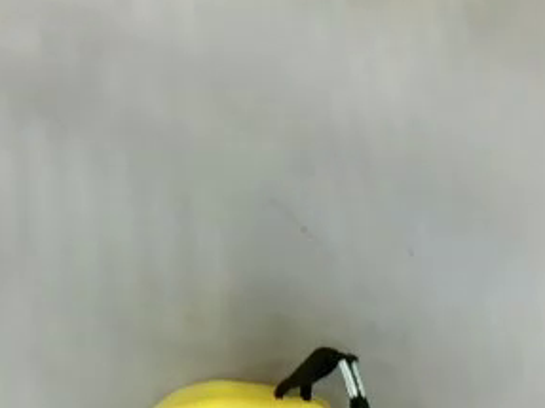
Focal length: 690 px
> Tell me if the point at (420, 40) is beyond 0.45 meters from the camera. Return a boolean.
false
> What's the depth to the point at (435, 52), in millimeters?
182 millimeters
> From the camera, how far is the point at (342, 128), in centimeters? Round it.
18 centimeters
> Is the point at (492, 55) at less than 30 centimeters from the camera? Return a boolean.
true
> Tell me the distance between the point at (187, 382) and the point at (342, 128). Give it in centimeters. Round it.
8 centimeters
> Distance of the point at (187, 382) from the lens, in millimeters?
179 millimeters
